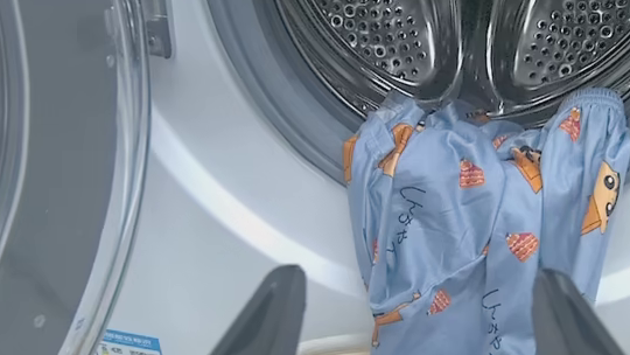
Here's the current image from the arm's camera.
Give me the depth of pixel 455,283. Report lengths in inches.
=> 15.2 inches
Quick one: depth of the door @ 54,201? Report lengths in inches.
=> 10.6 inches
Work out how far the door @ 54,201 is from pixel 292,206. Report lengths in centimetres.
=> 19.9 centimetres
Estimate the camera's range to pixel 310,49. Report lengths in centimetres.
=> 42.0 centimetres
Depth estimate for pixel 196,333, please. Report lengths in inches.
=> 20.8 inches
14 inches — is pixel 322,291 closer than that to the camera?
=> No
